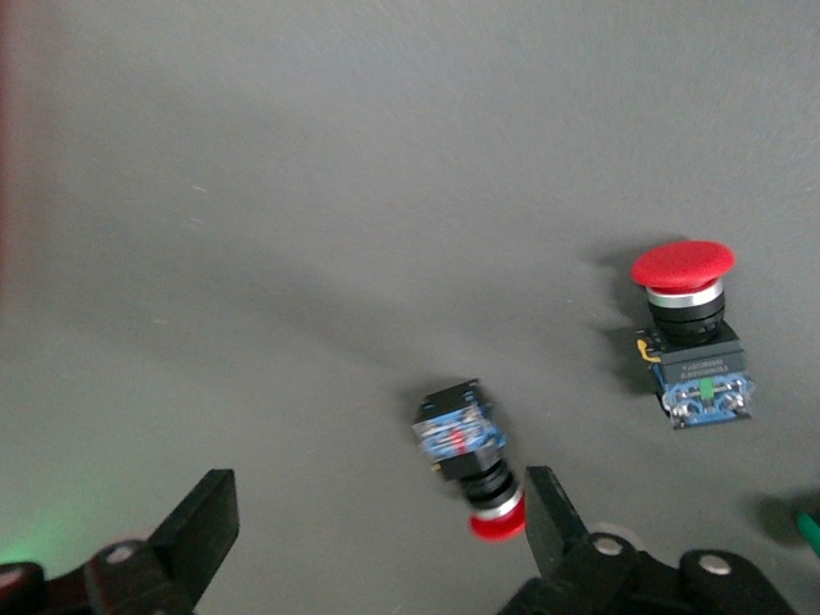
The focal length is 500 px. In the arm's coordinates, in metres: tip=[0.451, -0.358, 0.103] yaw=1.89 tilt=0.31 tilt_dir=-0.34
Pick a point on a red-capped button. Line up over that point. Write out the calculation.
Red-capped button: pixel (679, 268)
Spot straight below the gripper: (434, 361)
Gap right in the image ≈ 0.106 m
Gap up in the image ≈ 0.062 m
Image right, in the arm's axes = (cos(yaw), sin(yaw)) = (cos(1.89), sin(1.89)) = (-0.314, 0.949)
Image up, in the arm's axes = (-sin(yaw), cos(yaw)) = (-0.949, -0.314)
Move = gap right · image right + gap up · image up = 0.106 · (-0.314, 0.949) + 0.062 · (-0.949, -0.314) = (-0.092, 0.081) m
Target = tip + move = (0.451, -0.358) + (-0.092, 0.081) = (0.359, -0.277) m
Length of the move = √((-0.092)² + 0.081²) = 0.123 m
Already lined up (within 0.02 m)? 0.123 ≥ 0.02, so no
